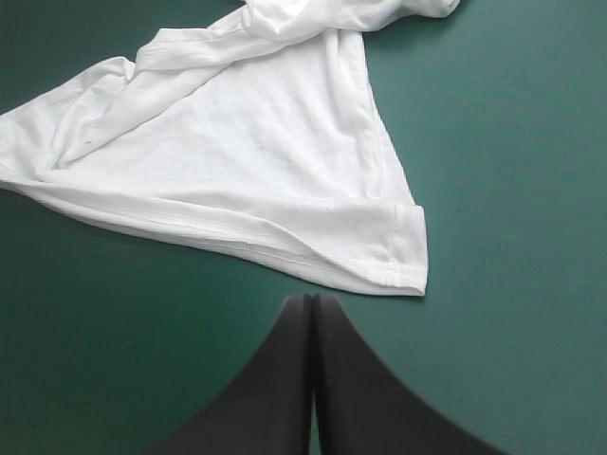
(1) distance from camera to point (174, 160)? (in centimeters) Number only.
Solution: 40.4
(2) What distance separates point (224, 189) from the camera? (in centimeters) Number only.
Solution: 37.1
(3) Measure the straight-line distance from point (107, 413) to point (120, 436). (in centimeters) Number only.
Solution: 1.8
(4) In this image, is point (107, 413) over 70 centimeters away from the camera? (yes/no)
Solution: No
